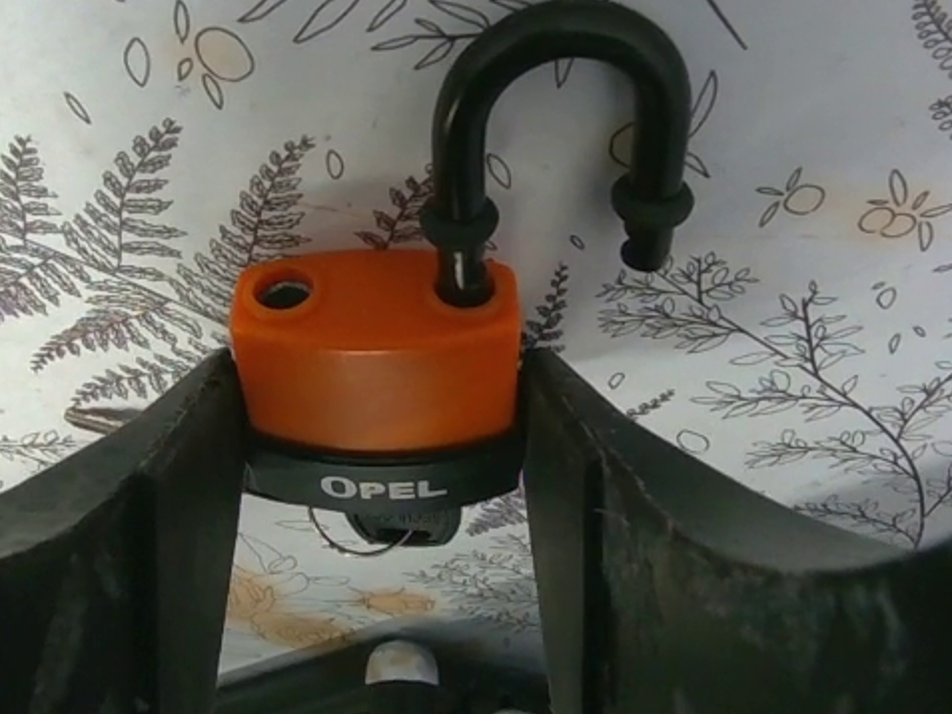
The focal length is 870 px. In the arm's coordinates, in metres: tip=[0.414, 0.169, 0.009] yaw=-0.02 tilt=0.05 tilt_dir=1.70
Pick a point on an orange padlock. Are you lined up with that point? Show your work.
Orange padlock: at (376, 332)
Going straight down, the gripper lands at: (382, 359)
Gap right in the picture ≈ 0.000 m
Gap up in the picture ≈ 0.024 m
Picture right, in the arm's axes = (cos(yaw), sin(yaw)) = (cos(-0.02), sin(-0.02)) = (1.000, -0.020)
Picture up, in the arm's axes = (-sin(yaw), cos(yaw)) = (0.020, 1.000)
Move = gap right × picture right + gap up × picture up = 0.000 × (1.000, -0.020) + 0.024 × (0.020, 1.000) = (0.000, 0.024) m
New position = tip + move = (0.414, 0.169) + (0.000, 0.024) = (0.414, 0.193) m
Length of the move = √(0.000² + 0.024²) = 0.024 m
Lined up (within 0.02 m)? 0.024 ≥ 0.02, so no
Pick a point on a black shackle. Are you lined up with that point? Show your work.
Black shackle: at (563, 28)
Going straight down, the gripper lands at: (382, 359)
Gap right in the picture ≈ 0.022 m
Gap up in the picture ≈ 0.067 m
Picture right, in the arm's axes = (cos(yaw), sin(yaw)) = (cos(-0.02), sin(-0.02)) = (1.000, -0.020)
Picture up, in the arm's axes = (-sin(yaw), cos(yaw)) = (0.020, 1.000)
Move = gap right × picture right + gap up × picture up = 0.022 × (1.000, -0.020) + 0.067 × (0.020, 1.000) = (0.023, 0.067) m
New position = tip + move = (0.414, 0.169) + (0.023, 0.067) = (0.437, 0.236) m
Length of the move = √(0.023² + 0.067²) = 0.071 m
Lined up (within 0.02 m)? 0.071 ≥ 0.02, so no
